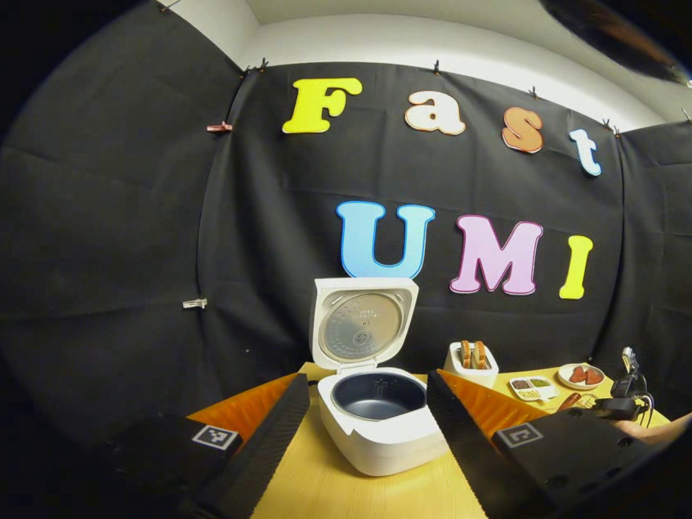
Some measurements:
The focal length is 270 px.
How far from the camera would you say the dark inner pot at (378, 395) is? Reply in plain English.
The camera is separated from the dark inner pot at (378, 395) by 571 millimeters.

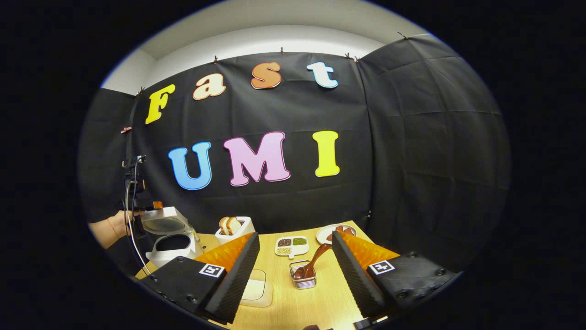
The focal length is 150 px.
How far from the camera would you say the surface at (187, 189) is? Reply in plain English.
The camera is separated from the surface at (187, 189) by 761 millimeters.

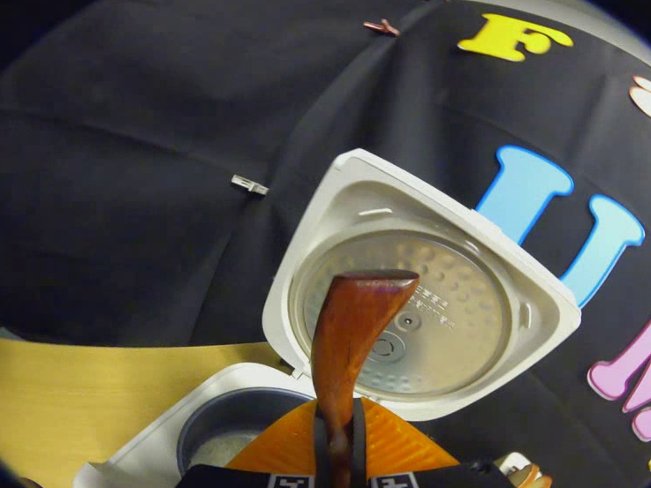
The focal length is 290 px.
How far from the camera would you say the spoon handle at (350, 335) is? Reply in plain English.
The camera is separated from the spoon handle at (350, 335) by 92 millimeters.

